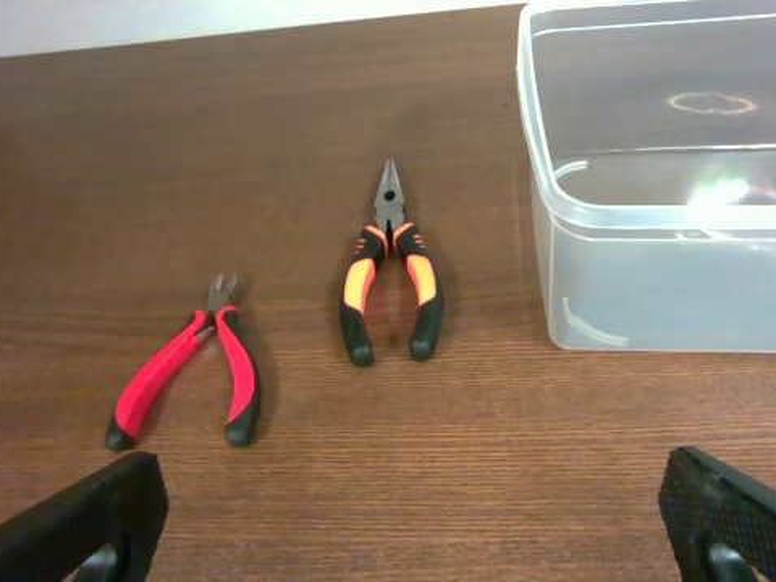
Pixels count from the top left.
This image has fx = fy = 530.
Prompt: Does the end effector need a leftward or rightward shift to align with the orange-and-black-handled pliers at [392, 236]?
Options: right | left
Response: left

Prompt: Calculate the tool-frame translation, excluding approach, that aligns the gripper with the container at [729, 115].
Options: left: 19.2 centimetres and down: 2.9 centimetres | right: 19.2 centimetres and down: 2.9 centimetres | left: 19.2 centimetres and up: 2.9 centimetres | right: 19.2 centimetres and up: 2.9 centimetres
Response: right: 19.2 centimetres and up: 2.9 centimetres

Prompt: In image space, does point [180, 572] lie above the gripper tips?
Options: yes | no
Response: no

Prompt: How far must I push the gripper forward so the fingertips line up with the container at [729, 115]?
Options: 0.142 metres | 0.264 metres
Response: 0.264 metres

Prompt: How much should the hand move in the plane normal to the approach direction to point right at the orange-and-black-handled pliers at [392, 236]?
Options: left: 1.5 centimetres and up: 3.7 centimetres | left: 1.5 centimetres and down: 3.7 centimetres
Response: left: 1.5 centimetres and down: 3.7 centimetres

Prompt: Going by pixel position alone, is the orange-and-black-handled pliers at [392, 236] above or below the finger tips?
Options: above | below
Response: above

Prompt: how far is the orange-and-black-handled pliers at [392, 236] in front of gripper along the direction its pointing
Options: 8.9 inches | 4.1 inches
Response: 8.9 inches

